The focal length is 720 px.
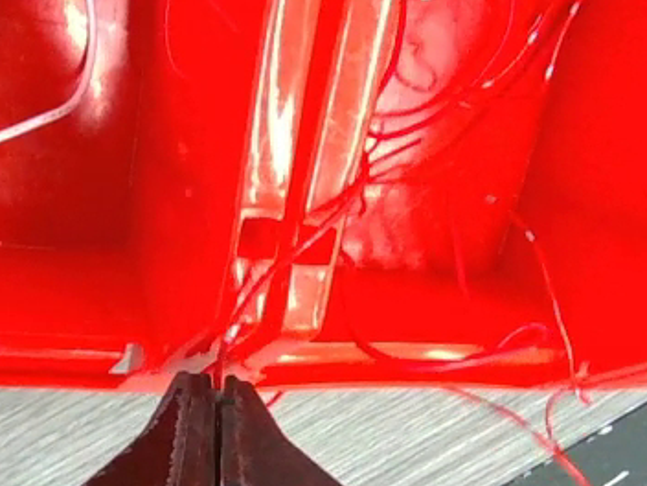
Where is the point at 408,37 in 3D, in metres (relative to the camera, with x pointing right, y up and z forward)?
(0.022, 0.055, 0.204)

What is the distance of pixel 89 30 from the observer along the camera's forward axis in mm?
168

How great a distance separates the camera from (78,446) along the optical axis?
207 millimetres

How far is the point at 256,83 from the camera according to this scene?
0.112 metres

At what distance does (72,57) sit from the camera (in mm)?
169

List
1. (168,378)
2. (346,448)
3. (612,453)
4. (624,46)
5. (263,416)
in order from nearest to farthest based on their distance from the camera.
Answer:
(263,416)
(168,378)
(624,46)
(346,448)
(612,453)

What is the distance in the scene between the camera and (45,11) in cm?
16.3

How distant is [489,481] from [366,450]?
0.200ft

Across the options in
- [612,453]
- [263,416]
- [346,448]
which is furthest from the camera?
[612,453]

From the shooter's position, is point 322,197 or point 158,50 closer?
point 322,197

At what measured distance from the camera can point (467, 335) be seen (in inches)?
7.80

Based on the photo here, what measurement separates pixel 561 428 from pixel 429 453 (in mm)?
58

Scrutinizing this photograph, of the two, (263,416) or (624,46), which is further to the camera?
(624,46)

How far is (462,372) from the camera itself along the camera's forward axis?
0.654ft

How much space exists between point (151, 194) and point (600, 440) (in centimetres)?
22.0

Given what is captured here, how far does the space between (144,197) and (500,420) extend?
167mm

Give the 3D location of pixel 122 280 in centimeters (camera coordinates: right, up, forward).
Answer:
(-5.0, -0.9, 17.4)

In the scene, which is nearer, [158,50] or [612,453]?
[158,50]

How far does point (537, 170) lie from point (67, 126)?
140mm

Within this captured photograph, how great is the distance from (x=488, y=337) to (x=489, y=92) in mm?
72

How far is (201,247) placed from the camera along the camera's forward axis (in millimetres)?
134

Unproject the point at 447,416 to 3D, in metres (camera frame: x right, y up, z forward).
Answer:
(0.044, -0.063, 0.262)

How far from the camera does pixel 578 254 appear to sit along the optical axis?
0.214 metres
